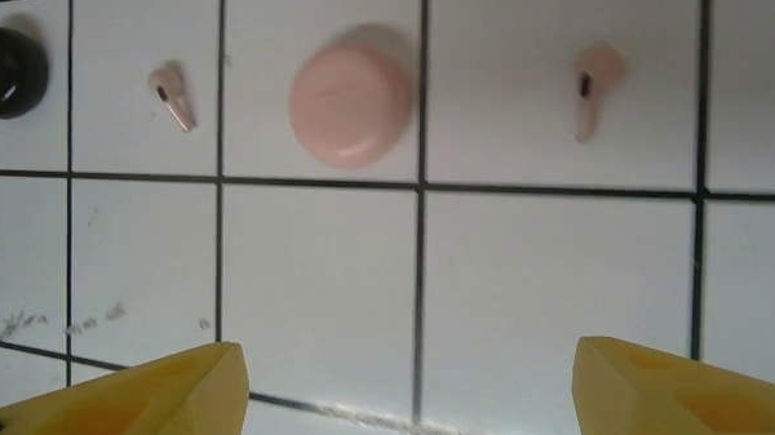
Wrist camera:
[request] To line up the gripper with the white tiles at pixel (553, 276), which way, right or left, should the gripper be moved in the camera's view?
[reply] right
[request] Seen through the front of a slide of this image, which side holds the white tiles at pixel (553, 276), left or right?
[reply] right
